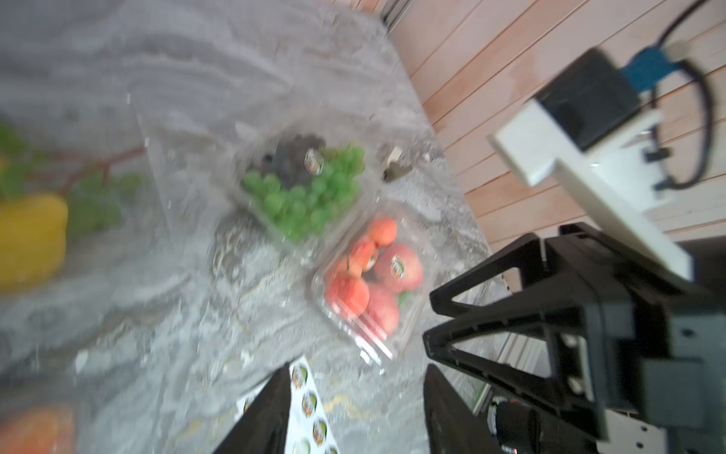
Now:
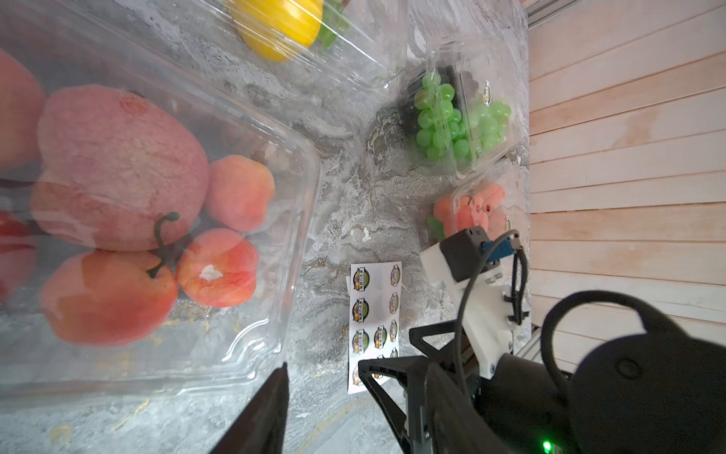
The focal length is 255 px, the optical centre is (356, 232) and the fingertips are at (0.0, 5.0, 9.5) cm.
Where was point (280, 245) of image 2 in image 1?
[131, 442]
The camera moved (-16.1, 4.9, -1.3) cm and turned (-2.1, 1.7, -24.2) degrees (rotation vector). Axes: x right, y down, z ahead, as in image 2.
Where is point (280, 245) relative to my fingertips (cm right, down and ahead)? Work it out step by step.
In image 1: (131, 442)
Lens distortion: small
With the camera's turn undone = (131, 442) rotated by (2.1, -1.7, 24.2) degrees = (57, 321)
Disparity in x = 57 - 280 = -223 px
Pixels from centre = 57 - 356 = -299 px
Depth = (focal length · move right - pixels from centre · move ahead) / disparity = (255 · (-16.1) - (-299) · (-1.3)) / (-223) = (-4105.5 - 388.7) / (-223) = -4494.2 / (-223) = 20.2 cm
Right of the camera = (x - centre x) · depth / focal length = (280 - 356) · 20.2 / 255 = -6.0 cm
Down from the camera = (y - centre y) · depth / focal length = (245 - 232) · 20.2 / 255 = 1.0 cm
Offset = (right, down, depth) - fingertips = (-6.0, 1.0, 20.2) - (0.0, 5.0, 9.5) = (-6.0, -4.0, 10.7) cm
Between the fingers? no
